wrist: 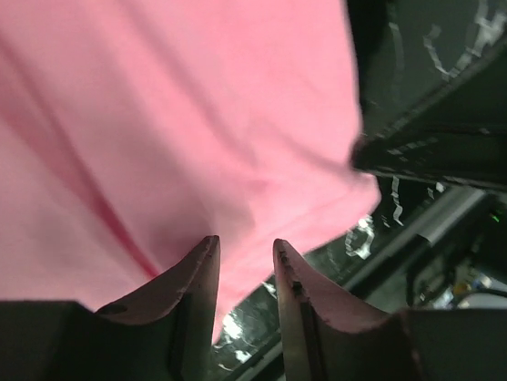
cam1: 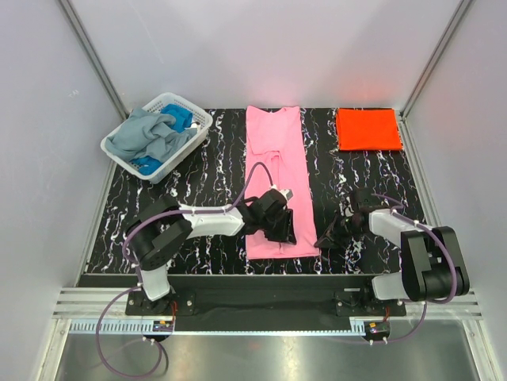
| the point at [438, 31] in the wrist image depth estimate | 0.201 meters |
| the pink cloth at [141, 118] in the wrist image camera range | 0.120 meters |
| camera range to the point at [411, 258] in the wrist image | 0.279 meters |
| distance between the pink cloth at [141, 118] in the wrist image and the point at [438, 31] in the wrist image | 0.176 meters |
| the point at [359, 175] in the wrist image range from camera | 0.194 meters |
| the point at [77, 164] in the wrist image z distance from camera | 0.115 meters |
